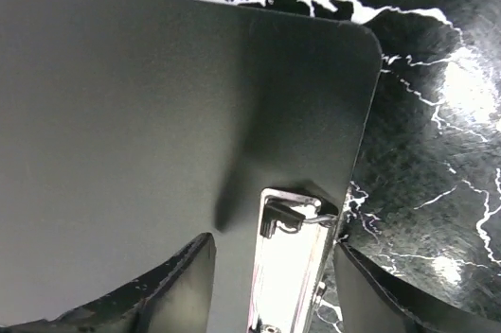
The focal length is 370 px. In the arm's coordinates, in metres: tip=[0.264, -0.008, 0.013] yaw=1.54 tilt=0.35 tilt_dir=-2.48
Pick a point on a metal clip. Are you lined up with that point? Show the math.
Metal clip: at (297, 222)
Going straight down, the gripper lands at: (273, 245)
Gap right in the picture ≈ 0.011 m
Gap up in the picture ≈ 0.014 m
Picture right, in the arm's axes = (cos(yaw), sin(yaw)) = (cos(1.54), sin(1.54)) = (0.031, 1.000)
Picture up, in the arm's axes = (-sin(yaw), cos(yaw)) = (-1.000, 0.031)
Move = gap right × picture right + gap up × picture up = 0.011 × (0.031, 1.000) + 0.014 × (-1.000, 0.031) = (-0.014, 0.011) m
Target = tip + move = (0.264, -0.008) + (-0.014, 0.011) = (0.250, 0.003) m
Distance to move = √((-0.014)² + 0.011²) = 0.018 m
Lined up (within 0.02 m)? 0.018 < 0.02, so yes
